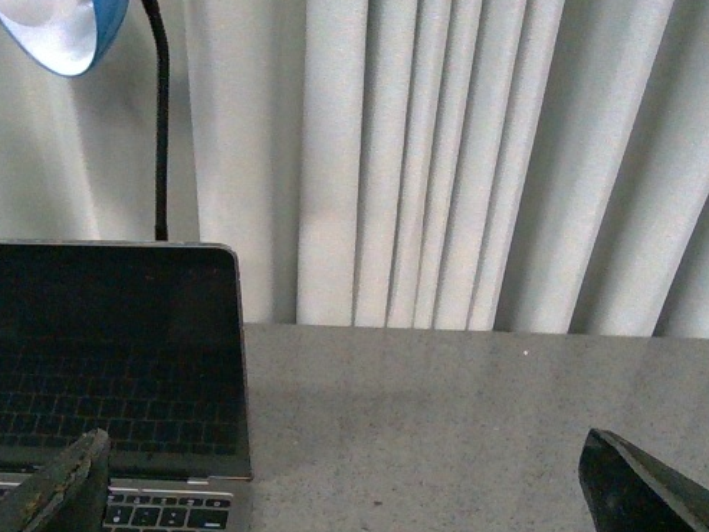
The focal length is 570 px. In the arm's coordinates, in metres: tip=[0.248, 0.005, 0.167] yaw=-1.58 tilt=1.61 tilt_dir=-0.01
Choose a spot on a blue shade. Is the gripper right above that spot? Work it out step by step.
Blue shade: at (71, 12)
Going straight down, the gripper lands: below the image
Error right in the image ≈ -0.143 m
Error up in the image ≈ 0.313 m
Image right, in the arm's axes = (cos(yaw), sin(yaw)) = (cos(-1.58), sin(-1.58)) = (-0.009, -1.000)
Image up, in the arm's axes = (-sin(yaw), cos(yaw)) = (1.000, -0.009)
Move = error right · image right + error up · image up = -0.143 · (-0.009, -1.000) + 0.313 · (1.000, -0.009) = (0.314, 0.140) m
Target = tip + move = (0.248, 0.005) + (0.314, 0.140) = (0.562, 0.145) m
Length of the move = √(0.314² + 0.140²) = 0.344 m
Lined up (within 0.02 m)? 0.344 ≥ 0.02, so no
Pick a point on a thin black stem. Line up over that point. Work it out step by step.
Thin black stem: at (161, 125)
Going straight down, the gripper lands: below the image
Error right in the image ≈ -0.115 m
Error up in the image ≈ 0.403 m
Image right, in the arm's axes = (cos(yaw), sin(yaw)) = (cos(-1.58), sin(-1.58)) = (-0.009, -1.000)
Image up, in the arm's axes = (-sin(yaw), cos(yaw)) = (1.000, -0.009)
Move = error right · image right + error up · image up = -0.115 · (-0.009, -1.000) + 0.403 · (1.000, -0.009) = (0.404, 0.111) m
Target = tip + move = (0.248, 0.005) + (0.404, 0.111) = (0.652, 0.116) m
Length of the move = √(0.404² + 0.111²) = 0.419 m
Lined up already (within 0.02 m)? 0.419 ≥ 0.02, so no
